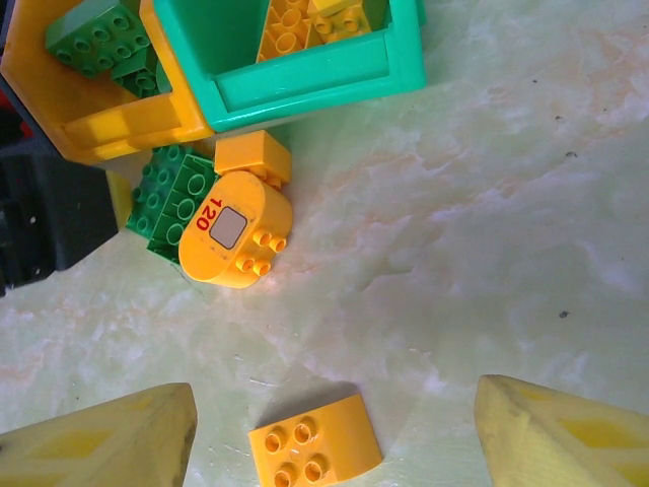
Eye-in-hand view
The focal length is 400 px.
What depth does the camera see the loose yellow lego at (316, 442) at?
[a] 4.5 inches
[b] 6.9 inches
[b] 6.9 inches
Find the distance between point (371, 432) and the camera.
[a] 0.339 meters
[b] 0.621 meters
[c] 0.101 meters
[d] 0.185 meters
[d] 0.185 meters
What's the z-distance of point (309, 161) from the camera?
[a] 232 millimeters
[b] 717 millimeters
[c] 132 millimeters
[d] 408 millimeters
[a] 232 millimeters
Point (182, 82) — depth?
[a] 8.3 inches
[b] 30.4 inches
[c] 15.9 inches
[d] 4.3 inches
[a] 8.3 inches
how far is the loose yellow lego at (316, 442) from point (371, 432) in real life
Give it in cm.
2.7 centimeters
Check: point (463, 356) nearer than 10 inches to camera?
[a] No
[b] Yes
[b] Yes
